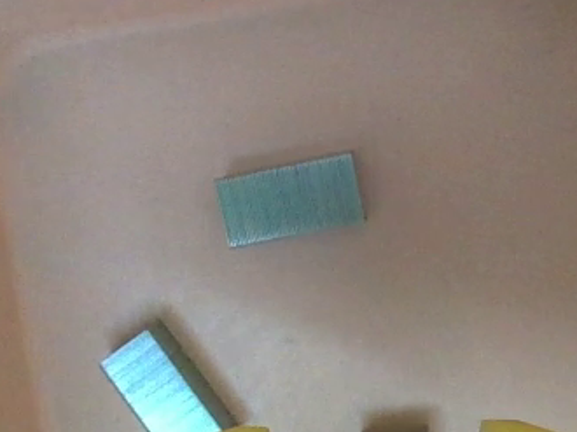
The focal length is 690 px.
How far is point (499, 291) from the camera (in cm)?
12.4
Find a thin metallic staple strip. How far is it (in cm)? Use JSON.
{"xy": [151, 371], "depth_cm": 12.7}
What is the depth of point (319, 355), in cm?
12.8
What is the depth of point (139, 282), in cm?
12.9
